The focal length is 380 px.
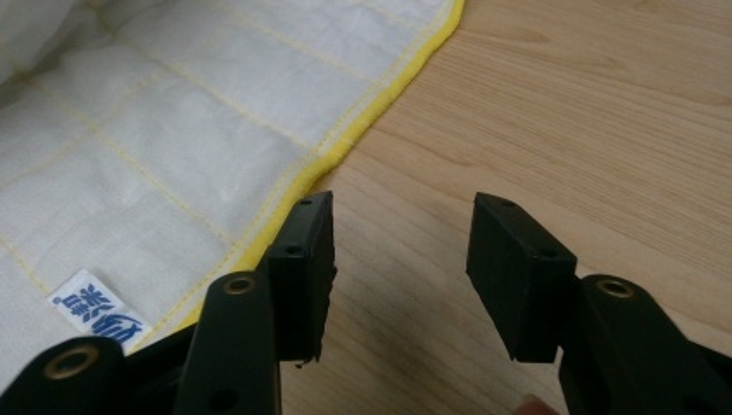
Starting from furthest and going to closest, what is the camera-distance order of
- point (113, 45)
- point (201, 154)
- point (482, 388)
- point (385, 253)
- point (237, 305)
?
point (113, 45) > point (201, 154) > point (385, 253) > point (482, 388) > point (237, 305)

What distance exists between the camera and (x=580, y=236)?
0.13 meters

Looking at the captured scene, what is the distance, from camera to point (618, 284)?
6.8 centimetres

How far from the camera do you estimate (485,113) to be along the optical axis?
16.1 centimetres

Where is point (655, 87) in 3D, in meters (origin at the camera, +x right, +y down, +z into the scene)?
(0.133, -0.055, 0.170)

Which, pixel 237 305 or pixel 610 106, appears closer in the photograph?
pixel 237 305

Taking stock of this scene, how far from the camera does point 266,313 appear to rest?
6.1 cm

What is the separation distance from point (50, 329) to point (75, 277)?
0.053ft

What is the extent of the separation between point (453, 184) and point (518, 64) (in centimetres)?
8.0

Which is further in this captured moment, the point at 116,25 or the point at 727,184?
the point at 116,25

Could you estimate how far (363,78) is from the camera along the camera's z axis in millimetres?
171

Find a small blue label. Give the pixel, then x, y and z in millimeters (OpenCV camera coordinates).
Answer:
(94, 315), at (-83, 33, 113)

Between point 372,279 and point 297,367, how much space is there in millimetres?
35

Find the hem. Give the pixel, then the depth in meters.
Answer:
(346,146), 0.149 meters

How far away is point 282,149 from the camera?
14.9cm

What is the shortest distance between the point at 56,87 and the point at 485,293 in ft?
0.65

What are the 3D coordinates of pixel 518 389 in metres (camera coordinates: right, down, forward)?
(0.043, 0.052, 0.105)

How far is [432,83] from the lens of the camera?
170 mm

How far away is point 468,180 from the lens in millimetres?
143
